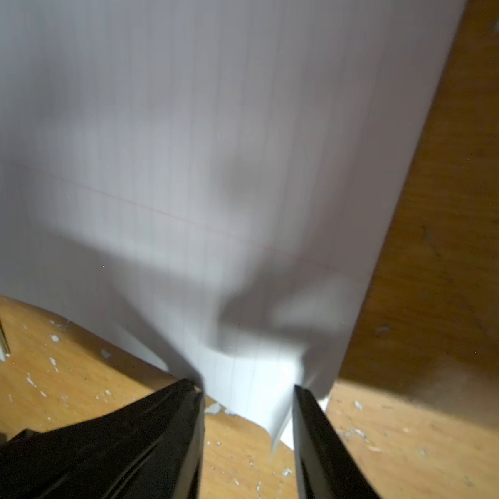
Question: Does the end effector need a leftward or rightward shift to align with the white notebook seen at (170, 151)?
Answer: left

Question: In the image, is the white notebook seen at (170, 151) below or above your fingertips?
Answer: above

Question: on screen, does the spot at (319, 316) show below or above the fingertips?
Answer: above

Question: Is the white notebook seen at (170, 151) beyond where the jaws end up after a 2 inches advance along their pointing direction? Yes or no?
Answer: no

